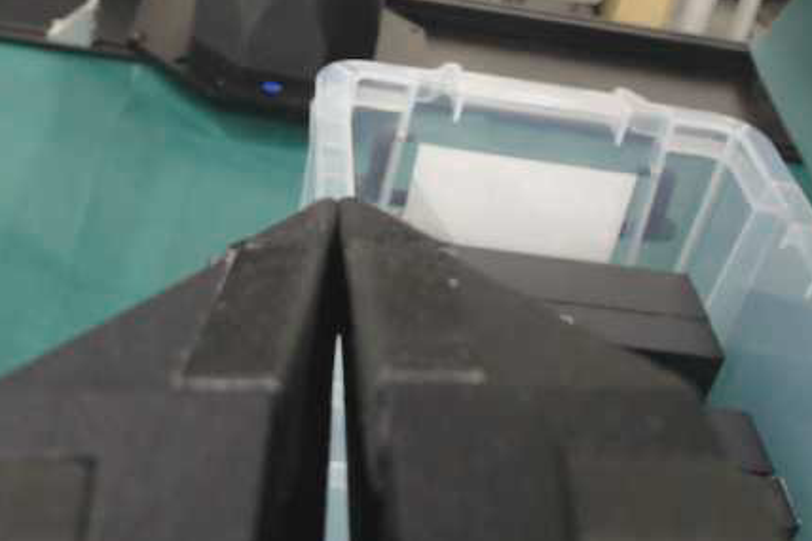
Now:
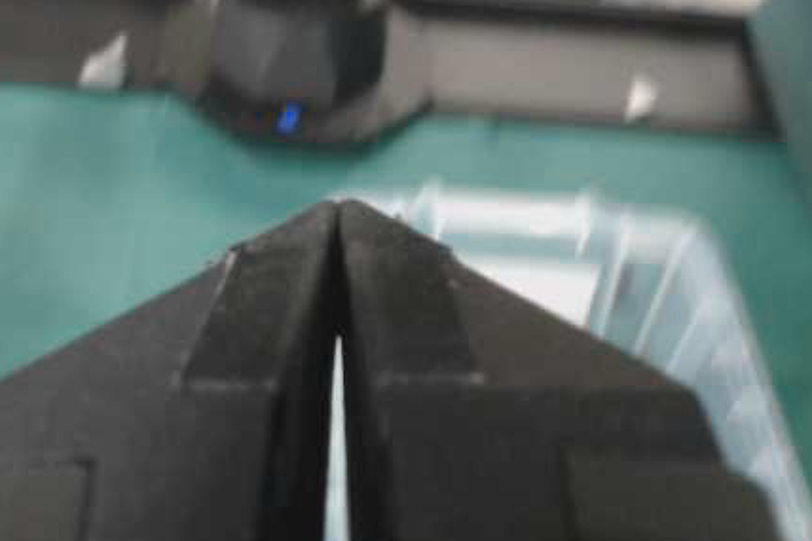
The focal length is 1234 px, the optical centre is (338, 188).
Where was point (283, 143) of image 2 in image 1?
[266, 111]
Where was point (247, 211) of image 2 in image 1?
[225, 168]
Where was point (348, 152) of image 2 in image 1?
hidden
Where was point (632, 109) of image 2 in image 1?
hidden
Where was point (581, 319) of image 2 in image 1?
[613, 237]
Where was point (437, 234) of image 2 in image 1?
[457, 115]
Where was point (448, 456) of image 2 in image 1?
on the gripper
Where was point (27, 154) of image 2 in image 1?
out of view
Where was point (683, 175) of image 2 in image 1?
hidden
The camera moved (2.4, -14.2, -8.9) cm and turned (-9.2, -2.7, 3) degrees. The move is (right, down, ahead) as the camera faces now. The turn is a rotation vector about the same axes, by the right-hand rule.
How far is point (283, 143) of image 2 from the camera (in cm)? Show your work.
Same point in image 1: (266, 111)
Lens distortion: small
With the camera's turn undone = (266, 111) rotated by (9.2, 2.7, -3) degrees = (314, -89)
Shift in y = -89 - 143 = -232 px
Pixels from centre = -89 - 188 = -277 px
Depth = (focal length * move down - pixels from centre * move ahead) / shift = (1234 * (-14.2) - (-277) * (-8.9)) / (-232) = (-17522.8 - 2465.3) / (-232) = -19988.1 / (-232) = 86.2 cm
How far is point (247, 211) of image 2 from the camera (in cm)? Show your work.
Same point in image 1: (225, 168)
Lens distortion: small
With the camera's turn undone = (225, 168) rotated by (9.2, 2.7, -3) degrees = (276, -27)
Shift in y = -27 - 211 = -238 px
Pixels from centre = -27 - 188 = -215 px
Depth = (focal length * move down - pixels from centre * move ahead) / shift = (1234 * (-14.2) - (-215) * (-8.9)) / (-238) = (-17522.8 - 1913.5) / (-238) = -19436.3 / (-238) = 81.7 cm
